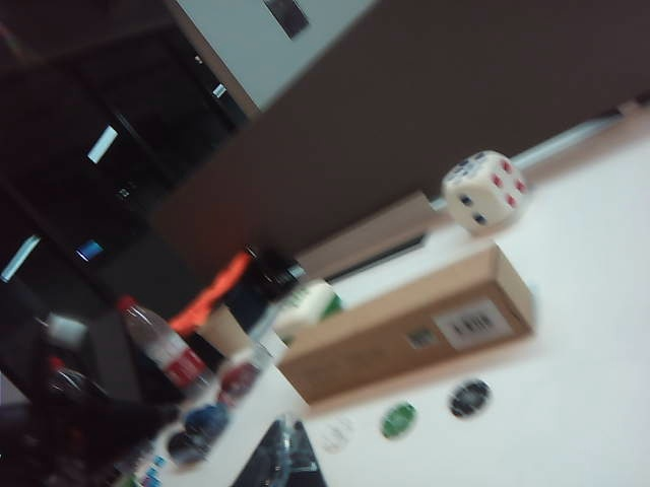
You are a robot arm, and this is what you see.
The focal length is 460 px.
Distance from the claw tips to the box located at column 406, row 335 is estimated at 15.1 in.
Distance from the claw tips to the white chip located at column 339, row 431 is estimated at 16.7 in.
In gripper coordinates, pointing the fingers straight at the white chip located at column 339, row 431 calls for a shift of 0.5 in to the right and 13.5 in down.
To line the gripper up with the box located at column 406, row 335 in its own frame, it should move 3.1 in to the right and 9.5 in down.
